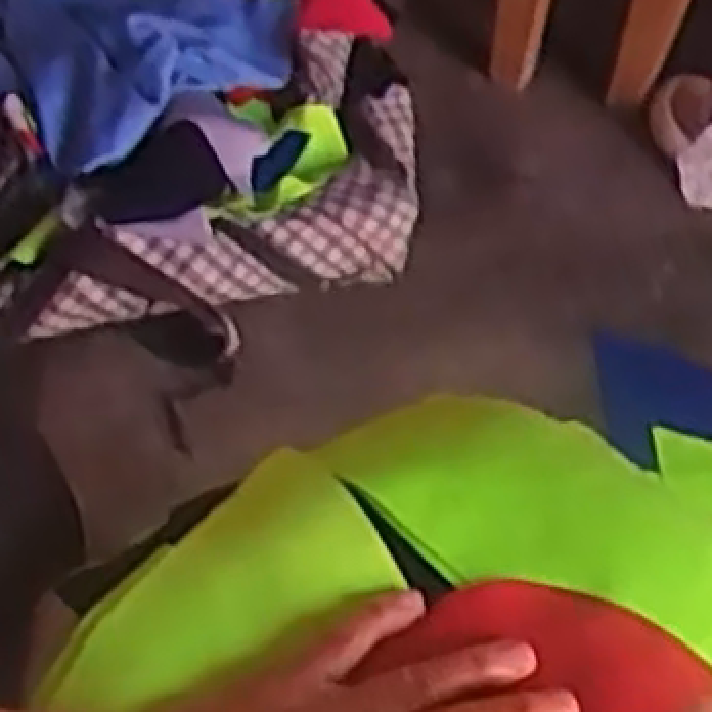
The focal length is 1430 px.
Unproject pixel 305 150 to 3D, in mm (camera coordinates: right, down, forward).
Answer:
(-41, -169, 1168)

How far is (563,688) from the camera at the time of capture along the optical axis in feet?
1.81

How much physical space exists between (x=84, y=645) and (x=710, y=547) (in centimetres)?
24.6

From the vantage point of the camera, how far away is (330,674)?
0.54m

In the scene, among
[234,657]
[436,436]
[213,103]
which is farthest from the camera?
[213,103]

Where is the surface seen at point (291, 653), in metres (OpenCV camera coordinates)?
(-0.024, 0.111, 0.547)

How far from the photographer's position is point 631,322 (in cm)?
116.6

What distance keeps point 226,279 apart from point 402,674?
2.016 ft

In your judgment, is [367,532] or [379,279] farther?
[379,279]

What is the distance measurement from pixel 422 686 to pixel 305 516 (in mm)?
84

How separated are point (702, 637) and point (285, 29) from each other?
0.76m

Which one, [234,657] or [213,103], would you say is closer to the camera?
[234,657]

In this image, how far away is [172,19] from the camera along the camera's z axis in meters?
1.17

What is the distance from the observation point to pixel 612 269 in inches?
46.79

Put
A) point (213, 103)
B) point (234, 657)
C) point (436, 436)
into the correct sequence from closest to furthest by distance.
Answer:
point (234, 657) < point (436, 436) < point (213, 103)

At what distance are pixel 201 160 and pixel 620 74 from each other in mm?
380

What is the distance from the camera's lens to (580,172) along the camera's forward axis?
1.26 meters

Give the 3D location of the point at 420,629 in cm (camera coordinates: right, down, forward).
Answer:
(2.4, 10.4, 56.0)

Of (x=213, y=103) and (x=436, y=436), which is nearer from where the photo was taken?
(x=436, y=436)

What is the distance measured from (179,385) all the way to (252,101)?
0.25 meters

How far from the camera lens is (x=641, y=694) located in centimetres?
55.2

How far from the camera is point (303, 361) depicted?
45.04 inches

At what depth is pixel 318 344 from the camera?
3.783 feet
